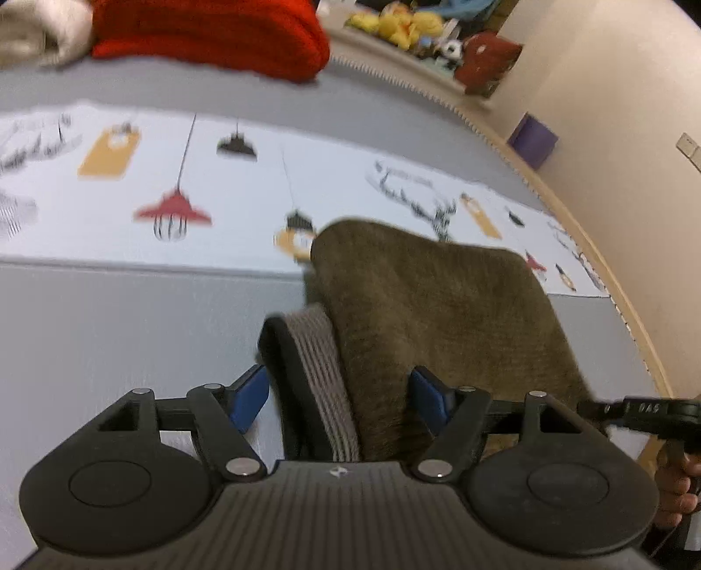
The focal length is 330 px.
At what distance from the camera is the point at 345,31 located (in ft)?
3.188

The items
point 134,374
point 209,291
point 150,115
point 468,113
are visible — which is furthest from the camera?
point 468,113

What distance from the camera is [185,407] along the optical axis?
87mm

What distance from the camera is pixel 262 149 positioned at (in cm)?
41.2

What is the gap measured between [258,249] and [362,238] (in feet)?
0.383

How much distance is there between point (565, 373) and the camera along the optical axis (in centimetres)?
24.8

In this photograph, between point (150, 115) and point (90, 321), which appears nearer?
point (90, 321)

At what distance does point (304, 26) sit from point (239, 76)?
0.609 feet

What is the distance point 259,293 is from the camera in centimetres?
26.5

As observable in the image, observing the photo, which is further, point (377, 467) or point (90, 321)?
point (90, 321)

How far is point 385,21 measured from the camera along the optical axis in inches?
43.35

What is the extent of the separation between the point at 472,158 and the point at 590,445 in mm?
956

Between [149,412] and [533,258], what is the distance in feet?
2.209

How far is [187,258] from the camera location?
25.5 cm

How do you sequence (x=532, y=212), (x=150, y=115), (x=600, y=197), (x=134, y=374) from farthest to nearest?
(x=600, y=197)
(x=532, y=212)
(x=150, y=115)
(x=134, y=374)

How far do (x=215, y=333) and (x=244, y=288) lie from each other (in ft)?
0.165

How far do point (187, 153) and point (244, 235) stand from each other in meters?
0.158

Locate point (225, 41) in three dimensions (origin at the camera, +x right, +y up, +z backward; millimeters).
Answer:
(-251, 549, -525)

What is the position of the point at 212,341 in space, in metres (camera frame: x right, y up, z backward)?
(-0.092, -0.035, -0.221)

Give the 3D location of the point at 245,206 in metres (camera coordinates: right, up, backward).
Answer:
(-0.100, 0.091, -0.325)

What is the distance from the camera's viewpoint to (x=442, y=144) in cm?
78.0

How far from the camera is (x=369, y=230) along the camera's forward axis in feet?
0.752

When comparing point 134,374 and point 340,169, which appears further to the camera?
point 340,169
